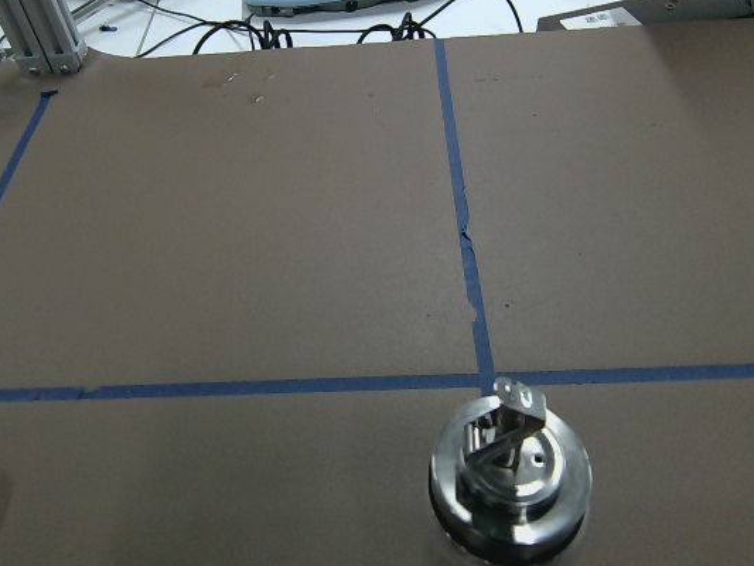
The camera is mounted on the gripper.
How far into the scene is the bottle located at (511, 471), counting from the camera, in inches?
8.1 in
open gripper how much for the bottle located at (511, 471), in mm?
55 mm
